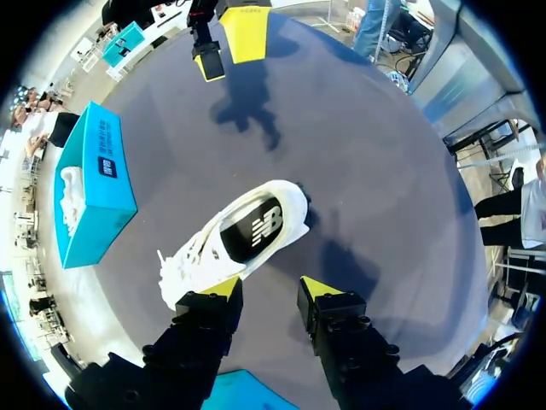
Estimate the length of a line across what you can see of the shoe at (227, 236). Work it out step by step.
True span ≈ 7.5 cm
Edges: (214, 216), (251, 273)
Span in the image = √((251 − 214)² + (273 − 216)²) = 68 px
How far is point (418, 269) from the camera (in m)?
0.240
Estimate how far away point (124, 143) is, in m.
0.348
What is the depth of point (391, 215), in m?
0.258
